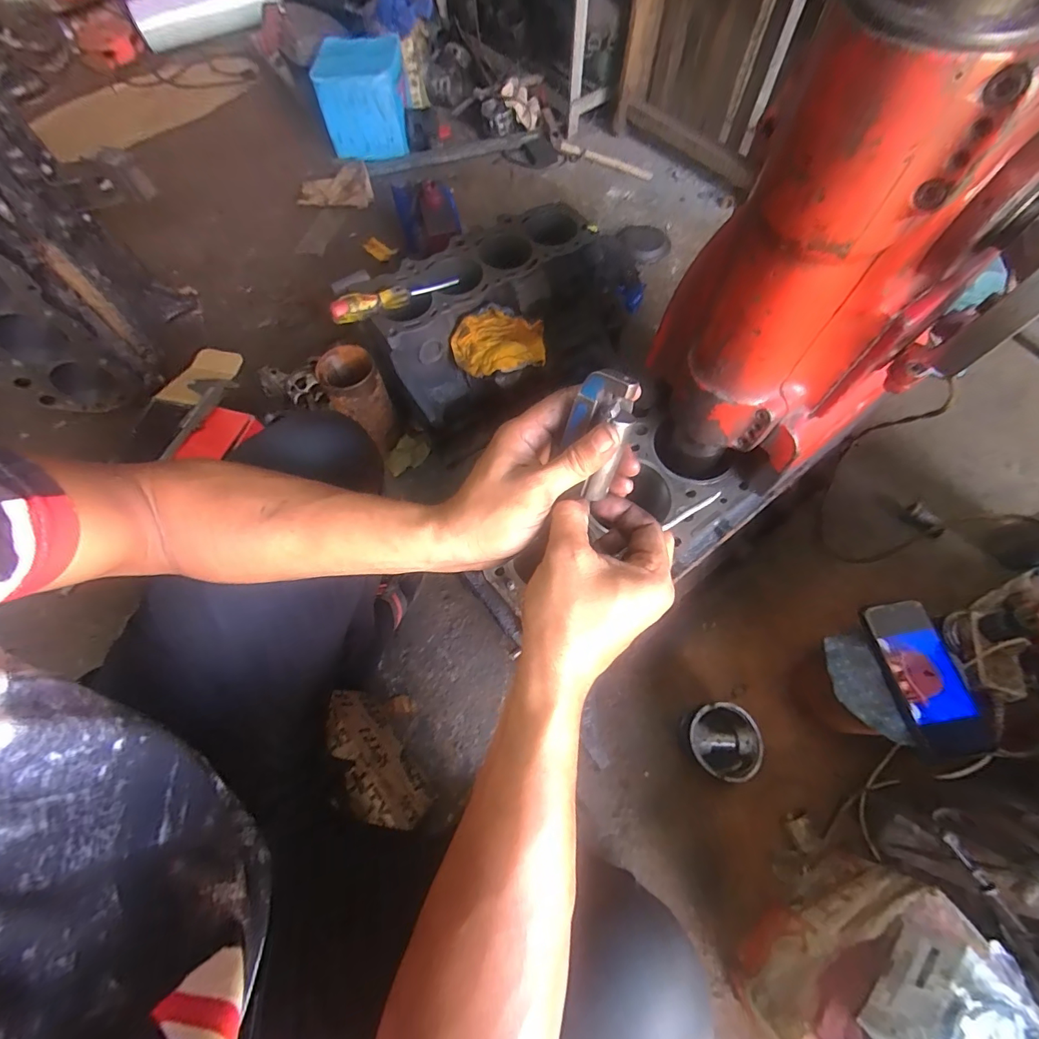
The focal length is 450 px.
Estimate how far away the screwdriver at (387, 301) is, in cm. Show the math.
Opposite edges: (330, 313), (459, 281)
Real span parallel to the image plane ~ 20.2 cm
Span in the image = sqrt((459 - 330)**2 + (313 - 281)**2) = 133 px
Depth = focal length * real span / span in the image = 450 * 20.2 / 133 = 68.3 cm
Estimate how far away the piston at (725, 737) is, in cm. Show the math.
Opposite edges: (725, 702), (725, 782)
Real span parallel to the image plane ~ 11.4 cm
Span in the image = 782 - 702 = 80 px
Depth = focal length * real span / span in the image = 450 * 11.4 / 80 = 64.1 cm
